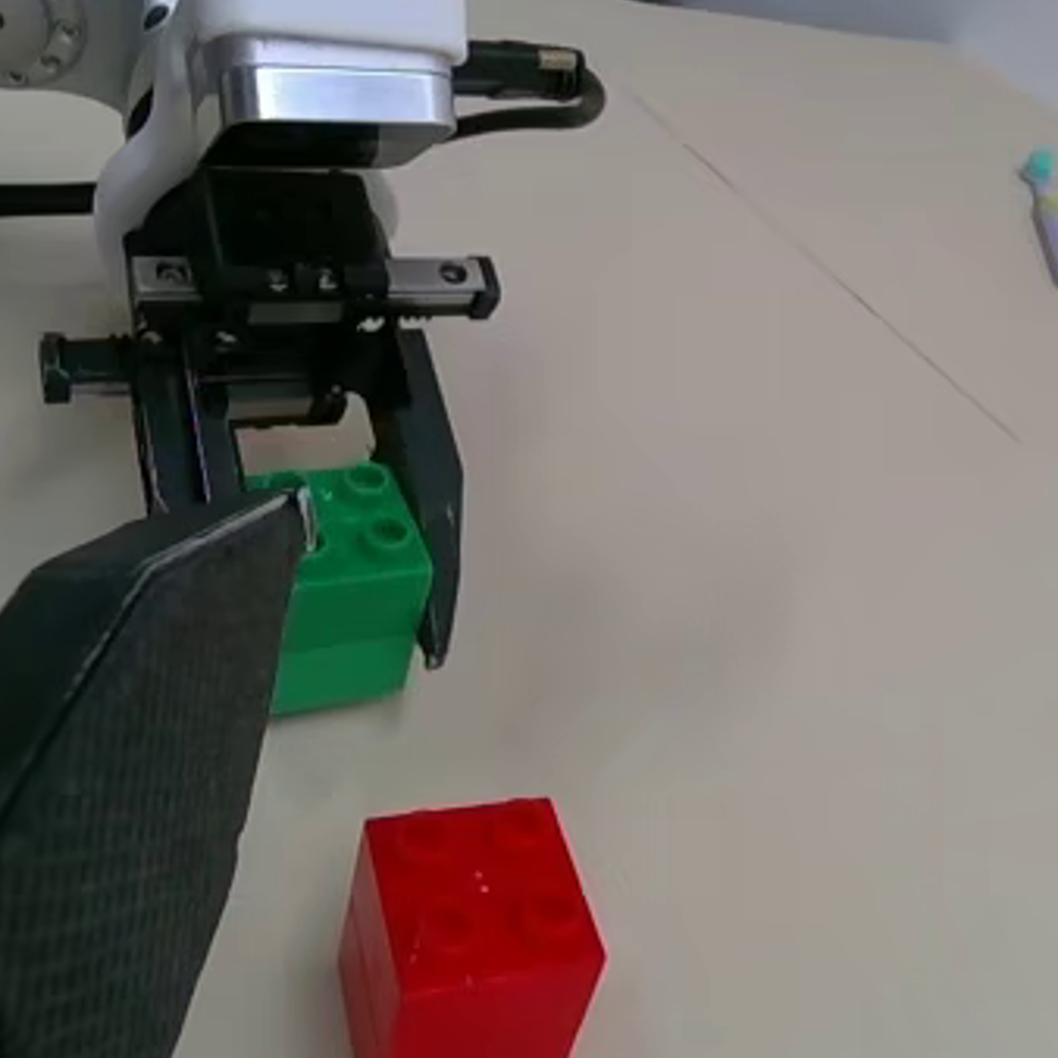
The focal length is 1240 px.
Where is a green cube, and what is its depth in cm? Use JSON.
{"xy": [364, 577], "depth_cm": 23.3}
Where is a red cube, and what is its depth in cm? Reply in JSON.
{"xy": [471, 937], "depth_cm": 17.8}
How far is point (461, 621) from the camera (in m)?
0.288
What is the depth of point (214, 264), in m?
0.240
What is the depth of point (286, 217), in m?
0.252
